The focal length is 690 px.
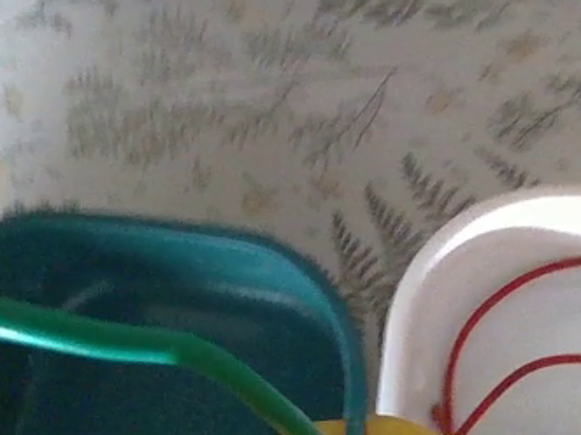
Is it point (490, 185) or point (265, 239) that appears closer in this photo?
point (265, 239)

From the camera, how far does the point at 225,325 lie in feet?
0.916

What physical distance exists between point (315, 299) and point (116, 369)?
0.113 m

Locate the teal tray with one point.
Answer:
(213,242)

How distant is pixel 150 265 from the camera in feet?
0.896

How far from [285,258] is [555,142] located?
0.127m

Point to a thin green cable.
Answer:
[92, 334]

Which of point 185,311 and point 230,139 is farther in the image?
point 230,139

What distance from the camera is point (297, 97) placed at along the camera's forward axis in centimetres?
30.2

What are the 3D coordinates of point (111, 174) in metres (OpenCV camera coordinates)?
(-0.081, -0.020, 0.317)

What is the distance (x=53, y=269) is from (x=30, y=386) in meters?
0.057

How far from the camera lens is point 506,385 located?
23.4cm

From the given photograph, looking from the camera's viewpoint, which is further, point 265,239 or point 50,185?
point 50,185

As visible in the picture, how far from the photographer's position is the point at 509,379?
233mm

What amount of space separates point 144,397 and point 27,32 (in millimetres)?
194

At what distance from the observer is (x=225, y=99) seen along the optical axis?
31.1 cm

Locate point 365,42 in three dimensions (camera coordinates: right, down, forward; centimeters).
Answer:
(3.4, -7.7, 29.9)

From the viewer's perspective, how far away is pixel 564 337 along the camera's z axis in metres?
0.243

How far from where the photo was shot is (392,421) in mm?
88
